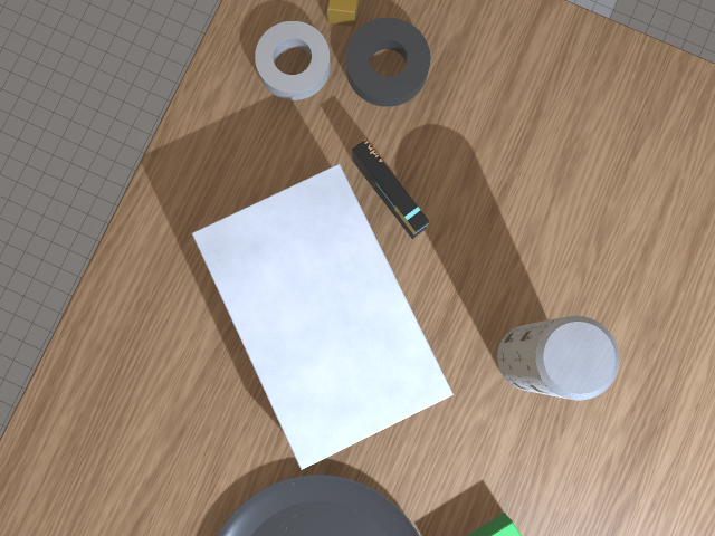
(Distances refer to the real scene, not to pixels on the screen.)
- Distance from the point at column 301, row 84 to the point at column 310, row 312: 0.194 metres
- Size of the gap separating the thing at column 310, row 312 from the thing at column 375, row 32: 0.073 metres
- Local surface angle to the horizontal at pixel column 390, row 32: 0°
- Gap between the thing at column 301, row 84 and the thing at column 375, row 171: 0.066 metres
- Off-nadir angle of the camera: 7°
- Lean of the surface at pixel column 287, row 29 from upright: 90°
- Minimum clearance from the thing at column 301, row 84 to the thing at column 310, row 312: 0.078 metres
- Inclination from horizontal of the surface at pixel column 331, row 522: 0°
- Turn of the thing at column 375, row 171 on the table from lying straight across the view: 53°
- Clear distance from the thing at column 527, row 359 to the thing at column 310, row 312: 0.048 metres
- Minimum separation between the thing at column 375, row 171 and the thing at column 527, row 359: 0.107 metres
